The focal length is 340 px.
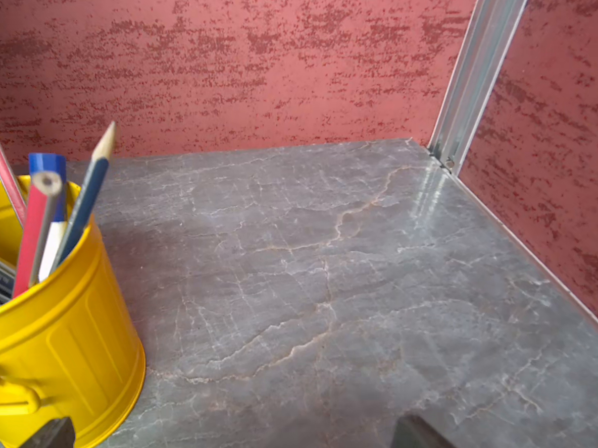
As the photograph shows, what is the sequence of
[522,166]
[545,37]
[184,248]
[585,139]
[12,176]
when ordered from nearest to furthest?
[12,176]
[184,248]
[585,139]
[545,37]
[522,166]

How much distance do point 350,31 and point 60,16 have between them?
12.69 inches

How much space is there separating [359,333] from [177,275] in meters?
0.147

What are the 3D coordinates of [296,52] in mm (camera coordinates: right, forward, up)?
(-8, 418, 187)

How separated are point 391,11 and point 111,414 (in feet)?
1.488

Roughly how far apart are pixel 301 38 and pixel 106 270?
0.351 meters

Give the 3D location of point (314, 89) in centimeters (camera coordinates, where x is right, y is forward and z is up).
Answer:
(1.4, 44.8, 15.6)

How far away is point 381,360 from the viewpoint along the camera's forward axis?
233 millimetres

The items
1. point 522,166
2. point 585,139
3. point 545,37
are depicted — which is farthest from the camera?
point 522,166

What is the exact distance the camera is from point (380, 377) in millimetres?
224

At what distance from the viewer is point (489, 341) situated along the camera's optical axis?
25.6cm

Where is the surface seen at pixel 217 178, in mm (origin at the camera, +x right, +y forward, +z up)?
(-96, 385, 48)

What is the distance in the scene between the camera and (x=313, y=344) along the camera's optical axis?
0.772 ft

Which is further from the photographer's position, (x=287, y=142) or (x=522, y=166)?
(x=287, y=142)

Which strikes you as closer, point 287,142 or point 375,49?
point 375,49

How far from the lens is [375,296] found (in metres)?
0.275

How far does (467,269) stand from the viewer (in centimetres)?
30.7

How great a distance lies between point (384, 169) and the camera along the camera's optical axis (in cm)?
42.3

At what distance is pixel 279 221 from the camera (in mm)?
336

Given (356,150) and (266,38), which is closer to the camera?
(266,38)

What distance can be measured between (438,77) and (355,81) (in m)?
0.103

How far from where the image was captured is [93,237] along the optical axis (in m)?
0.135

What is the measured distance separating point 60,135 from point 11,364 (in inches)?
15.35
